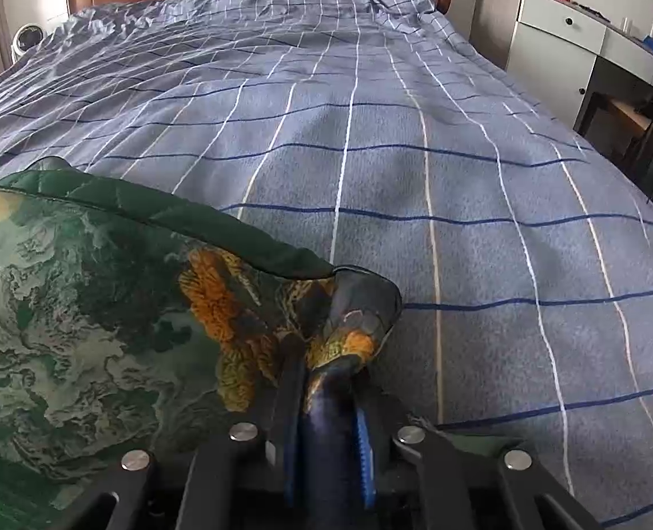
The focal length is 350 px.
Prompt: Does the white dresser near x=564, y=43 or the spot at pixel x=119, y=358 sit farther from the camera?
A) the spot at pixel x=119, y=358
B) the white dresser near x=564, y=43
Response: B

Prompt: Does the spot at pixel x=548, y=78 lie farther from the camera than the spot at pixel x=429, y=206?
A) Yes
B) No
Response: A

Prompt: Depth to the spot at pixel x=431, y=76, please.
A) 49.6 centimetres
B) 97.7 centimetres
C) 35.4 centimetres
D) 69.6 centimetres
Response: C

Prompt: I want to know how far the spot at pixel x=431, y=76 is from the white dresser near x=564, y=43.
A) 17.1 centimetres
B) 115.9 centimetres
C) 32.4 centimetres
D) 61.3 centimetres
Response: B

